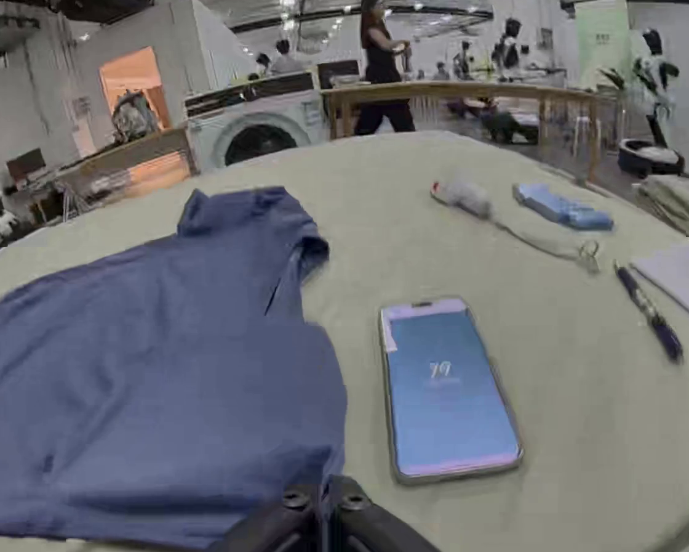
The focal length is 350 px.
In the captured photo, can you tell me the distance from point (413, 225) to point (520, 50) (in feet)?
13.813

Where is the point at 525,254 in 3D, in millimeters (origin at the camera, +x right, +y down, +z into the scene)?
(197, -28, 351)

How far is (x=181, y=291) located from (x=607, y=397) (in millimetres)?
402

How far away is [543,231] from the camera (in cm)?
38.8

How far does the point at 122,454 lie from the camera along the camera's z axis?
175 mm

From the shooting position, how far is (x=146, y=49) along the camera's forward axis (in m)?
4.786

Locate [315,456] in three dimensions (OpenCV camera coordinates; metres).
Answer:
(-0.015, 0.099, 0.175)

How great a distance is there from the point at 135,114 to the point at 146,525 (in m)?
1.954

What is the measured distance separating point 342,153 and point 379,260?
2.049 ft

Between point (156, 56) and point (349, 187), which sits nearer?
point (349, 187)

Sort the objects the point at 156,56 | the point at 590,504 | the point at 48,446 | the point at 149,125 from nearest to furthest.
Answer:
the point at 590,504, the point at 48,446, the point at 149,125, the point at 156,56

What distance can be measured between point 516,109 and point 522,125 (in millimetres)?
310

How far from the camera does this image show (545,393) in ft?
0.645

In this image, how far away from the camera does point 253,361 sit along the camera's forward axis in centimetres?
24.7

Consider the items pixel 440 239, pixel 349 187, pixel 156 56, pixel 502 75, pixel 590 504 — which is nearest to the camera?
pixel 590 504

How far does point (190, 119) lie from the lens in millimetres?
1404

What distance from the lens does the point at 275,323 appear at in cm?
28.2

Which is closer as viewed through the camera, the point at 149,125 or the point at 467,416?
the point at 467,416

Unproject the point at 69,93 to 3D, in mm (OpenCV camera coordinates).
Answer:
(-4620, -3401, 4327)

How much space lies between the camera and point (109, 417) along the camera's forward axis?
0.207 meters

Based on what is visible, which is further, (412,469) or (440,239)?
(440,239)

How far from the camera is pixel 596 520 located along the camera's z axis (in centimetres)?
11.9

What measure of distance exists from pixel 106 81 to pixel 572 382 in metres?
7.464
